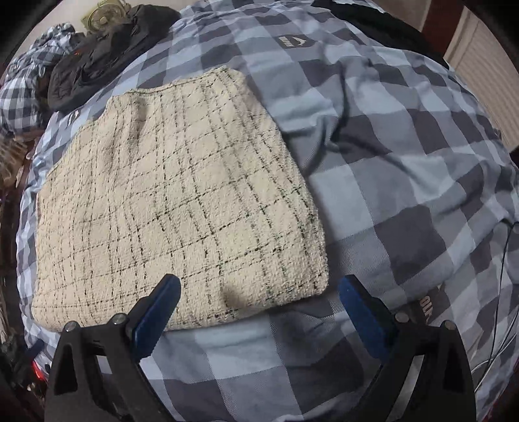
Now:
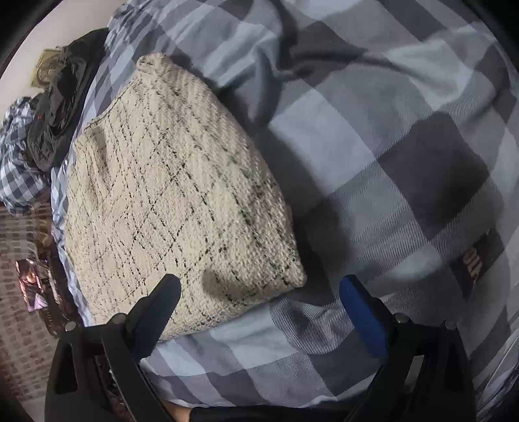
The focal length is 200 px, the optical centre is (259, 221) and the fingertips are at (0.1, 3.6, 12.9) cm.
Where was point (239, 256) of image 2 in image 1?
[291, 257]
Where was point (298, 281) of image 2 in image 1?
[322, 287]
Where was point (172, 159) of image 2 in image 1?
[236, 167]
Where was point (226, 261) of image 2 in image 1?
[278, 259]
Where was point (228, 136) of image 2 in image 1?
[293, 173]
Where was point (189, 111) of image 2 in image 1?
[260, 138]
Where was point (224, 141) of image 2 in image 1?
[290, 174]
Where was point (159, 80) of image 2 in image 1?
[239, 96]
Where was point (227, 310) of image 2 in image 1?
[256, 303]
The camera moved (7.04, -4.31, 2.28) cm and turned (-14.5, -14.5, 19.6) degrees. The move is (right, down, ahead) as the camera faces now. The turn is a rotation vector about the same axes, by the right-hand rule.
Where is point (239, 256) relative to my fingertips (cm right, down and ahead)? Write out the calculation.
Match in image 1: (291, 257)
Lens distortion: small
Without the rotation = (291, 257) rotated by (14.5, 14.5, -19.6) degrees = (348, 185)
Disparity in x = 348 - 239 = 109 px
Pixels from centre = 348 - 259 = 89 px
Depth = (focal length * move right - pixels from centre * move ahead) / disparity = (200 * 7.04 - 89 * 2.28) / 109 = (1408 - 202.92) / 109 = 1205.08 / 109 = 11.1 cm
Right of the camera = (x - centre x) * depth / focal length = (239 - 259) * 11.1 / 200 = -1.1 cm
Down from the camera = (y - centre y) * depth / focal length = (256 - 221) * 11.1 / 200 = 1.9 cm
From the fingertips = (right, down, depth) - fingertips = (-1.1, 1.9, 11.1) - (0.1, 3.6, 12.9) = (-1.2, -1.7, -1.8) cm
Is that point where the fingertips would close? no
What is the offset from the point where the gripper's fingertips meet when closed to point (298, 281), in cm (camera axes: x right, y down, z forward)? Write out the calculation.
Match in image 1: (322, 287)
Lens distortion: small
Without the rotation = (322, 287) rotated by (14.5, 14.5, -19.6) degrees = (392, 204)
Disparity in x = 392 - 298 = 94 px
Pixels from centre = 392 - 259 = 133 px
Depth = (focal length * move right - pixels from centre * move ahead) / disparity = (200 * 7.04 - 133 * 2.28) / 94 = (1408 - 303.24) / 94 = 1104.76 / 94 = 11.8 cm
Right of the camera ≈ 2.4 cm
Down from the camera ≈ 3.7 cm
From the fingertips = (right, down, depth) - fingertips = (2.4, 3.7, 11.8) - (0.1, 3.6, 12.9) = (2.3, 0.1, -1.1) cm
Is that point where the fingertips would close? maybe
